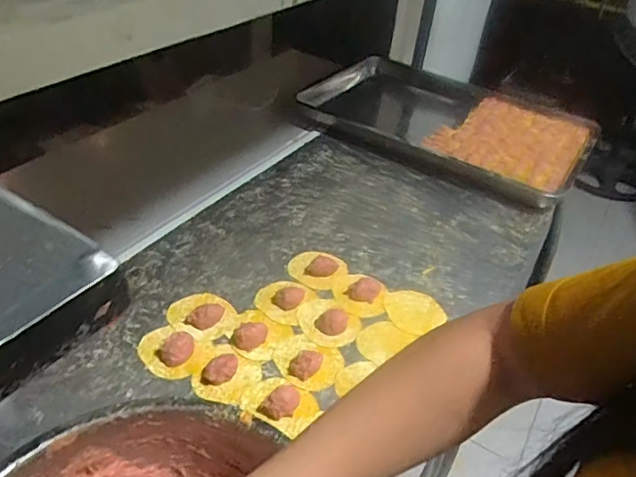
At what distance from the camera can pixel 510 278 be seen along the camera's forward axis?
2.587 feet

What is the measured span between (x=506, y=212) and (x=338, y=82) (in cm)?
57.3

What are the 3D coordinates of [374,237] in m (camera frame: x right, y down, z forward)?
(0.090, -0.002, 0.846)

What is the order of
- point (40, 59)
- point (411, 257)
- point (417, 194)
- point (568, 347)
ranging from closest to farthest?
point (568, 347)
point (40, 59)
point (411, 257)
point (417, 194)

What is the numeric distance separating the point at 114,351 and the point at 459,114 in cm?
102.1

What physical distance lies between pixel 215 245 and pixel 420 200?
1.200ft

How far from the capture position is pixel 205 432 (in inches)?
17.58

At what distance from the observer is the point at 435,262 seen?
0.812 meters

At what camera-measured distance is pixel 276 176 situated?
95.9cm

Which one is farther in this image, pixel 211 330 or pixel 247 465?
pixel 211 330

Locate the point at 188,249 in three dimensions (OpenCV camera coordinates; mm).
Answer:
(-192, 16, 782)

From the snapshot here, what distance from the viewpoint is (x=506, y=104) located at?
1.119m

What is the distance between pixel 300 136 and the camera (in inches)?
43.08

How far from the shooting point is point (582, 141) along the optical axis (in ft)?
3.465

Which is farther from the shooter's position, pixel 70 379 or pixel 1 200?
pixel 70 379

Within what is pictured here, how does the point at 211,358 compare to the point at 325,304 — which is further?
the point at 325,304

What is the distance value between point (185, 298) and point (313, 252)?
20.5cm

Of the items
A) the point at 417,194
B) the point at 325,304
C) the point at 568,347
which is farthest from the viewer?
the point at 417,194

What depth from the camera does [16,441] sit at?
1.731ft

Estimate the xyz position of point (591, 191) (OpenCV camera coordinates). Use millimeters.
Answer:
(1233, -211, 2390)

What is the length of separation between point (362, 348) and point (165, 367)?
238 mm

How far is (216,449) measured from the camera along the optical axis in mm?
454

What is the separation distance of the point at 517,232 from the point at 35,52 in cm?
72.7
